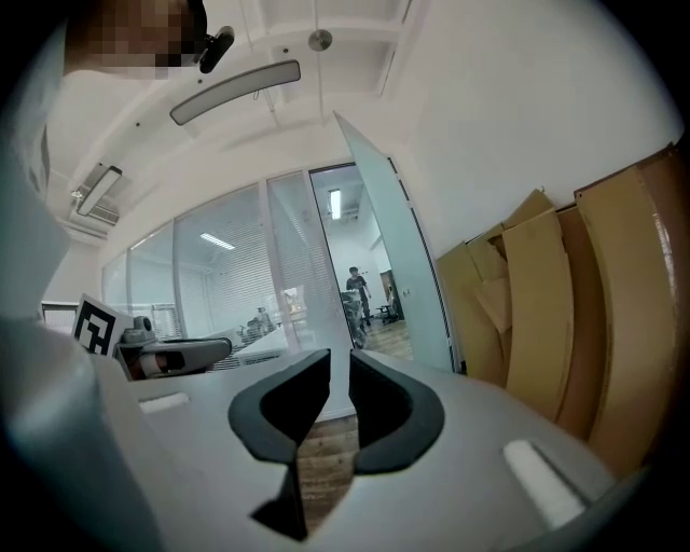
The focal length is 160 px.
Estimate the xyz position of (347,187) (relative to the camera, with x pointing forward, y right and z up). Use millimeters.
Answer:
(1395, 42, 767)

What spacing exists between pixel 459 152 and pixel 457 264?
84.8 centimetres

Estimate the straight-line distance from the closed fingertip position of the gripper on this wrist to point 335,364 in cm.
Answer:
128.2

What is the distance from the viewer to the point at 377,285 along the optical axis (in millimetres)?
1295

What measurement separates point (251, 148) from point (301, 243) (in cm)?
126.1

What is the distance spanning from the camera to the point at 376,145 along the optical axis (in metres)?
1.443

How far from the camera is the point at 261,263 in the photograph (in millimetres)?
1234

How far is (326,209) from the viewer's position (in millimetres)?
1355

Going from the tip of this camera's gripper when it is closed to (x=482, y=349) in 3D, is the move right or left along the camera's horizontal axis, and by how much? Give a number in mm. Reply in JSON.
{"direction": "right", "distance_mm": 887}

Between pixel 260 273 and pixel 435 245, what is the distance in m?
1.509

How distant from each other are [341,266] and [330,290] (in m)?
0.209

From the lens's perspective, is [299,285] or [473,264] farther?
[299,285]

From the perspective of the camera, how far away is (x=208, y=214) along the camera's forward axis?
1.253 m

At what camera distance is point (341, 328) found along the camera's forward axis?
4.010 feet

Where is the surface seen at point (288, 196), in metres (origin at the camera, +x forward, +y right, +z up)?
(1.329, -0.485, 0.655)

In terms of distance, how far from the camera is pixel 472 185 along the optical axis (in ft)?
2.893

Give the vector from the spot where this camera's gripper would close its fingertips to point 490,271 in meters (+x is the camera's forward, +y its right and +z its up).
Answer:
(0.648, 0.859, 0.050)

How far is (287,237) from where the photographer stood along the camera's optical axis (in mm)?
1282

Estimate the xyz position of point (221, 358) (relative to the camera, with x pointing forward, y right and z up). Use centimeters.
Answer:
(15.2, -14.4, -10.4)

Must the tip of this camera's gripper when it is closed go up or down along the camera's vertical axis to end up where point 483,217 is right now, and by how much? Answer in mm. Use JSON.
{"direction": "up", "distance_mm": 414}

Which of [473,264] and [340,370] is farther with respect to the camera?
[340,370]

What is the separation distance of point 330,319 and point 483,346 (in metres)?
1.082

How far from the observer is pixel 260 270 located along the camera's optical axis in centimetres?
122.7

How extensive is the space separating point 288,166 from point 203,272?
1252mm

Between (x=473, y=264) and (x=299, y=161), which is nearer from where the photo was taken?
(x=473, y=264)
